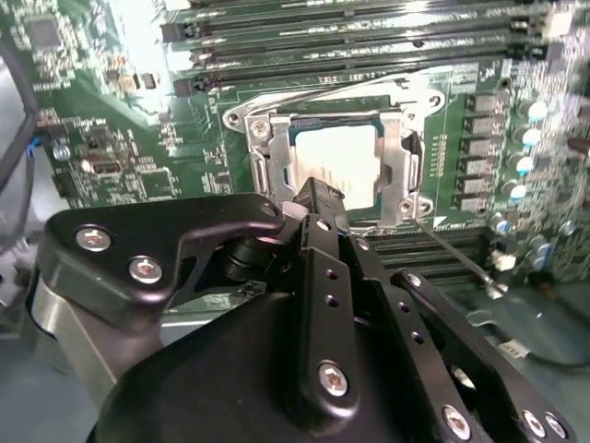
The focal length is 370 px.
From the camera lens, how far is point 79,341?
6.5cm

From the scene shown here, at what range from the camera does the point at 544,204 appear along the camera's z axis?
0.199 metres

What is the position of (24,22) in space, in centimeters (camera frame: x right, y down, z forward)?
(-11.5, -8.4, 15.4)

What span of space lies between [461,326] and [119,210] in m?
0.097

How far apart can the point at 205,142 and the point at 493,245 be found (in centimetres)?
16.0

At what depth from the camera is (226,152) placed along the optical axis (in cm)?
18.3

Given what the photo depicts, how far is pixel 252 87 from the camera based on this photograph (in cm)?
16.7

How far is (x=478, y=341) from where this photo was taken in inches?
4.02

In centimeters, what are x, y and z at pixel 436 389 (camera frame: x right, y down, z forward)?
(2.8, 3.3, 7.1)

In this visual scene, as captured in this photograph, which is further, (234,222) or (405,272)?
(405,272)

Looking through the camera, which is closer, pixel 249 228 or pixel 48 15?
pixel 249 228

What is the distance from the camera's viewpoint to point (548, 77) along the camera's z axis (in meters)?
0.166

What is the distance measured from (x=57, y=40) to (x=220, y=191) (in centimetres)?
9.7

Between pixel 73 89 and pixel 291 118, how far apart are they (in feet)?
0.335

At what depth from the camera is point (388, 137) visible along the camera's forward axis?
167 mm

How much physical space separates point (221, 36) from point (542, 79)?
0.147 meters

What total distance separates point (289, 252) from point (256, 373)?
5.1cm

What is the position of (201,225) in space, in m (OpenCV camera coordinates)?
(-0.023, 0.001, 0.090)

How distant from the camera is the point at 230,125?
175mm

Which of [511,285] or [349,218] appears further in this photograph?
[511,285]

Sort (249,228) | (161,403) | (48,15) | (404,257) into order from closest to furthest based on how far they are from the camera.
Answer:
(161,403)
(249,228)
(48,15)
(404,257)

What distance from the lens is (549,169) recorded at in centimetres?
18.9

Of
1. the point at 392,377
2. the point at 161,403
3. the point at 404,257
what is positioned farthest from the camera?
the point at 404,257
